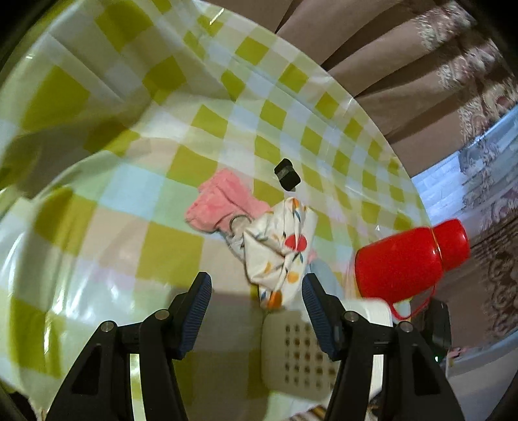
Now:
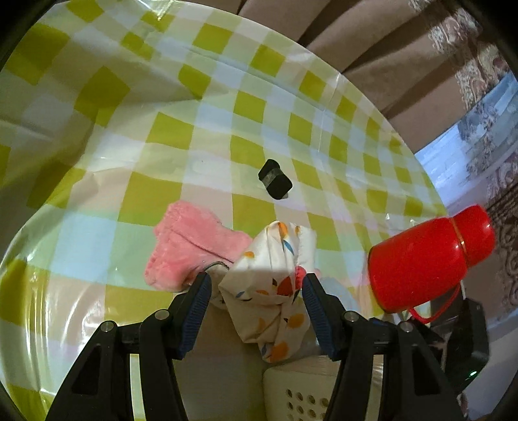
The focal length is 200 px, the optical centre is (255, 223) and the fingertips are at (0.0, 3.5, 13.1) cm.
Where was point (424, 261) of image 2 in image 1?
[404, 259]
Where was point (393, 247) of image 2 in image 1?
[378, 247]
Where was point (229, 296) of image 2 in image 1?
[250, 237]
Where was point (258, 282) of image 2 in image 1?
[275, 230]
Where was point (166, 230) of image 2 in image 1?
[212, 185]
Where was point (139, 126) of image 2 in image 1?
[186, 111]
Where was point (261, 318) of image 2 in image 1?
[269, 262]
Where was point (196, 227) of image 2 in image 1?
[234, 188]
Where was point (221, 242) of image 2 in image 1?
[250, 203]
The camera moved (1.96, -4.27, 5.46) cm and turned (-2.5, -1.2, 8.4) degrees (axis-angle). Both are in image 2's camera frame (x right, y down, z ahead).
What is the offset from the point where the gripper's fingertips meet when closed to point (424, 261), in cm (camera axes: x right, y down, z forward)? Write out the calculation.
Same point in image 1: (404, 259)
Lens distortion: too large to triangulate
Depth ~ 20.2 cm
Right of the camera ~ 23.9 cm
Down from the camera ~ 5.4 cm
From the fingertips = (right, down, depth) - fingertips = (23.9, 5.4, 20.2) - (0.0, 3.5, 13.1) = (23.9, 1.9, 7.1) cm
Between the fingers? no
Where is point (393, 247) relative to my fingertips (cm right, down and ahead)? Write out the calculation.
Same point in image 1: (378, 247)
Lens distortion: too large to triangulate
Depth ~ 26.0 cm
Right of the camera ~ 21.9 cm
Down from the camera ~ 3.9 cm
From the fingertips = (right, down, depth) - fingertips = (21.9, 3.9, 26.0) - (0.0, 3.5, 13.1) = (21.9, 0.4, 12.9) cm
Between the fingers? no
